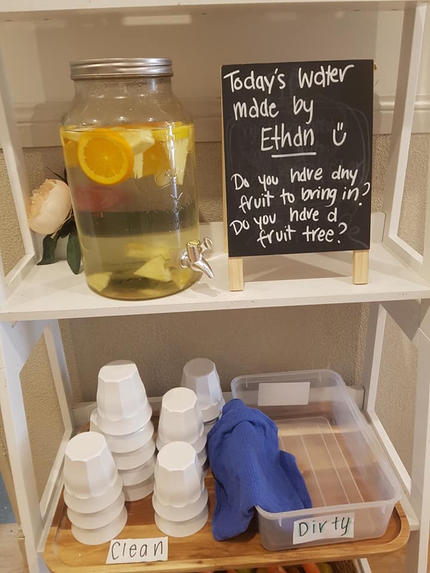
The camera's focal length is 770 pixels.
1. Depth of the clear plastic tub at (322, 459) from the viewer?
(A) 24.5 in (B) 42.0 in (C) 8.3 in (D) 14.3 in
(B)
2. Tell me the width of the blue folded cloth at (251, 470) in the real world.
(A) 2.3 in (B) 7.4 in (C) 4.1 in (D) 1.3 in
(C)
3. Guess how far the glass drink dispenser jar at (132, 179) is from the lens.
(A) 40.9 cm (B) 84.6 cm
(B)
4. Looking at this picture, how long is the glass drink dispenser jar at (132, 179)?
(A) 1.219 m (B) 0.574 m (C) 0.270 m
(C)
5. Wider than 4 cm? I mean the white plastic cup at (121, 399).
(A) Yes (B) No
(A)
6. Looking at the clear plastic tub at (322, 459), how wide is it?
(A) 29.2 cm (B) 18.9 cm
(B)
